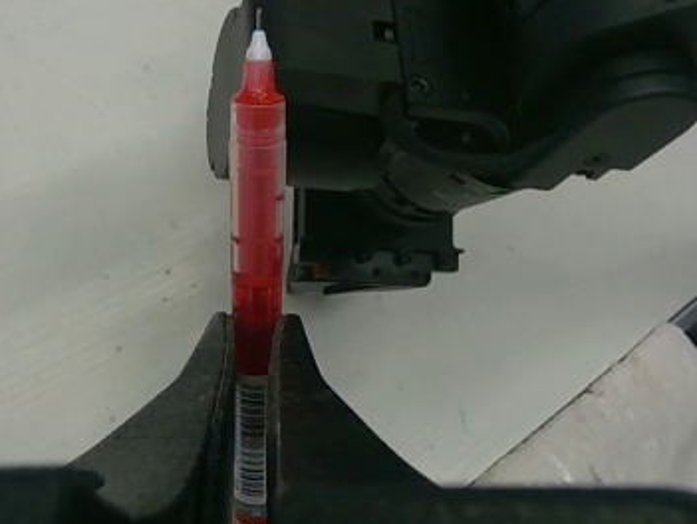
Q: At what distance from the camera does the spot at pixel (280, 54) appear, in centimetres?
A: 21.4
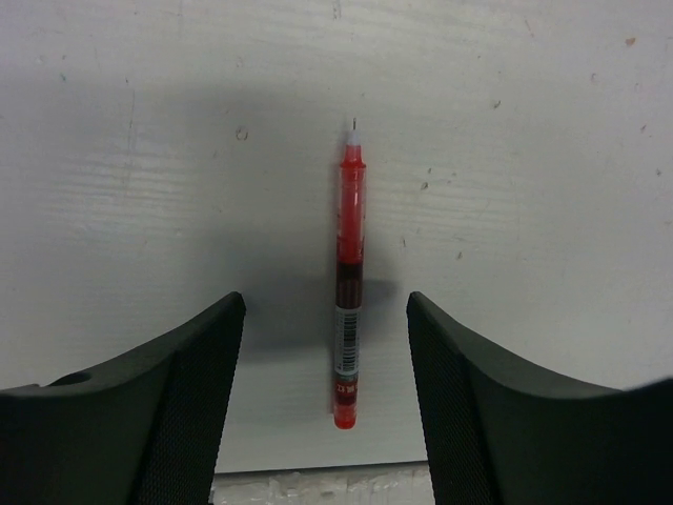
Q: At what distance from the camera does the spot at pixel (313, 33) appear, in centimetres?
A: 12.4
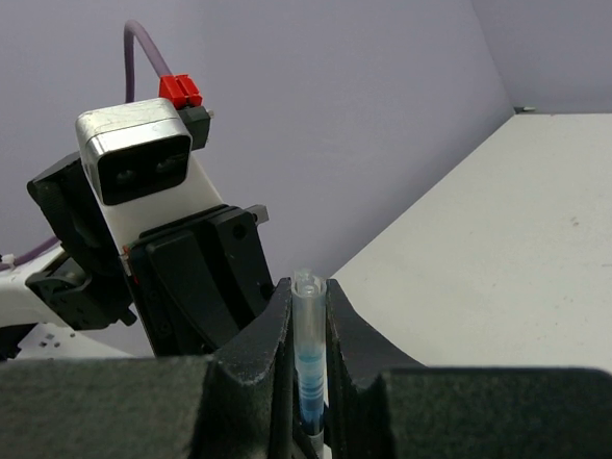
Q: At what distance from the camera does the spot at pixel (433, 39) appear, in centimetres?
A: 77.2
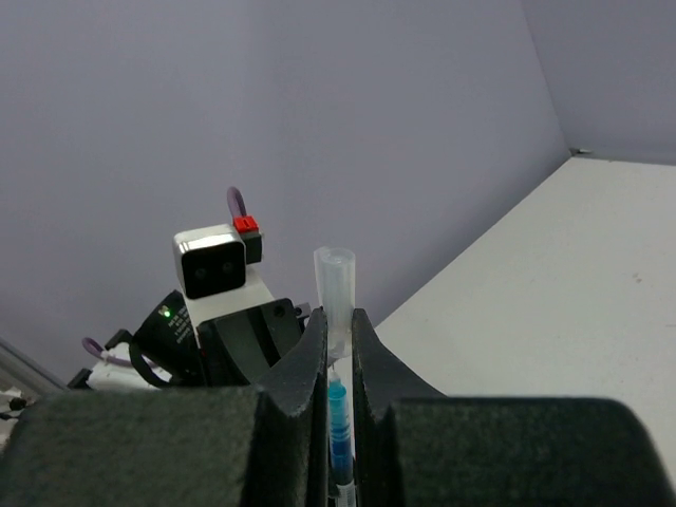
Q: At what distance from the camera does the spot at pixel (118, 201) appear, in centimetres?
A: 60.4
